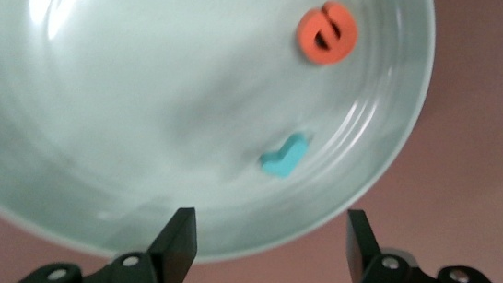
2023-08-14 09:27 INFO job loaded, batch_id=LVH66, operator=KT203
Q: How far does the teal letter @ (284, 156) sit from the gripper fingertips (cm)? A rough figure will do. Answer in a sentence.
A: The fingertips are 4 cm from the teal letter @ (284, 156).
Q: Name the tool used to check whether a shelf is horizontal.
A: A spirit level.
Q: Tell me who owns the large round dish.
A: Can't tell from the photo.
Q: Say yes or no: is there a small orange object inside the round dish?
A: Yes, there is.
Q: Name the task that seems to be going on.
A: Probably picking or placing small pieces in a dish.
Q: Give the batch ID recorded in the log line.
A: The batch ID in the log line is LVH66.
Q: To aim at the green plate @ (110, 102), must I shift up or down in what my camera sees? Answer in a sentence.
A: That's a move up.
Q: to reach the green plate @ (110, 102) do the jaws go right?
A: no
